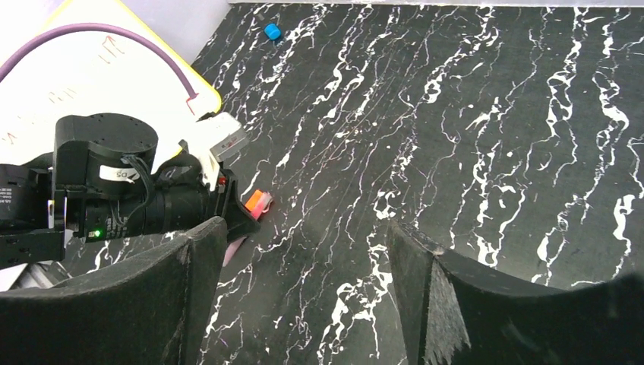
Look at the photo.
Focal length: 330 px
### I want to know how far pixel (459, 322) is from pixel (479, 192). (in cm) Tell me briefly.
The distance from pixel (459, 322) to pixel (479, 192) is 36.8 cm.

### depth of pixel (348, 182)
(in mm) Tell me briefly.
The distance between the lens and pixel (348, 182) is 477 mm.

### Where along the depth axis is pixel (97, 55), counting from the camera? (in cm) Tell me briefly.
Relative to the camera, pixel (97, 55) sits at a depth of 54.1 cm.

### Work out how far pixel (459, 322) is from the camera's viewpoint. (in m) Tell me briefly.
Measured from the camera, pixel (459, 322) is 0.073 m away.

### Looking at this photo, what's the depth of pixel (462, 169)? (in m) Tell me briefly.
From the viewpoint of this photo, pixel (462, 169) is 0.423 m away.

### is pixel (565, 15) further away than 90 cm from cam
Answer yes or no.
No.

